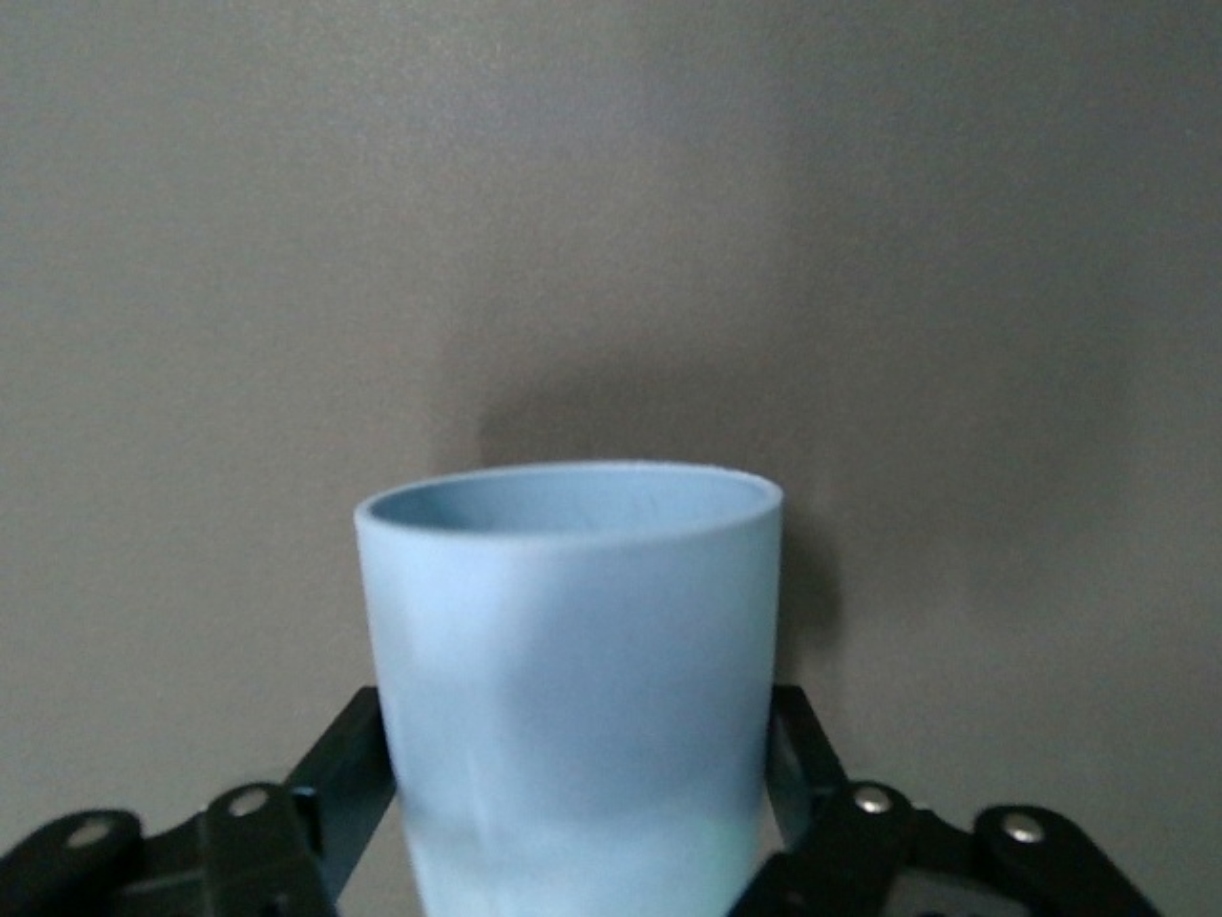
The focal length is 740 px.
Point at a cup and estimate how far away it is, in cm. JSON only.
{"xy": [575, 616], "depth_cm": 11.1}
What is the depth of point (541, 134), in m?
0.17
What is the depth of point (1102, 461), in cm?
16.4
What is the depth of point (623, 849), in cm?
11.7
